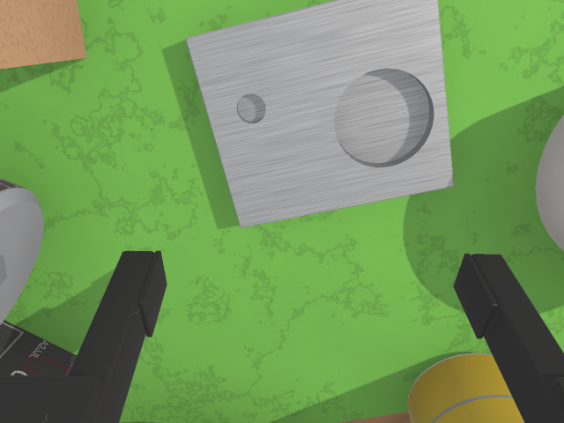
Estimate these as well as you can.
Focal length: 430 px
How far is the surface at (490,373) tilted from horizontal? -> Roughly 90°
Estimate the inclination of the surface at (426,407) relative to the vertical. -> Roughly 0°
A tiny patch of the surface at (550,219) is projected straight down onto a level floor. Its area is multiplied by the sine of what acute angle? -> Roughly 0°
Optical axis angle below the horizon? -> Roughly 67°
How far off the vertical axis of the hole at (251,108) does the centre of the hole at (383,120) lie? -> Roughly 0.05m
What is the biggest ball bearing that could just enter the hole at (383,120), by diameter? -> Roughly 0.04m
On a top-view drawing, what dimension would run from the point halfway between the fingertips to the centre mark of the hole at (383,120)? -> Roughly 0.04m
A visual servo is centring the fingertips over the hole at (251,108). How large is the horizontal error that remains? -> Roughly 0.04m
